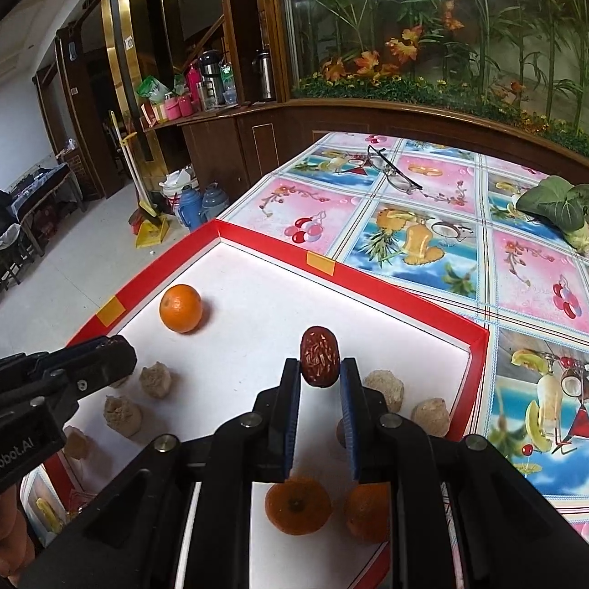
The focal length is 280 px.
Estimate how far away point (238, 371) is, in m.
0.170
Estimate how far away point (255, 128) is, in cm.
111.1
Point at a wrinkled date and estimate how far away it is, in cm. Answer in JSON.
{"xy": [319, 349], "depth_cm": 11.8}
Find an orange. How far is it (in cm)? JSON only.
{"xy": [180, 307], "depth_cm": 17.5}
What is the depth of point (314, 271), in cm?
21.4
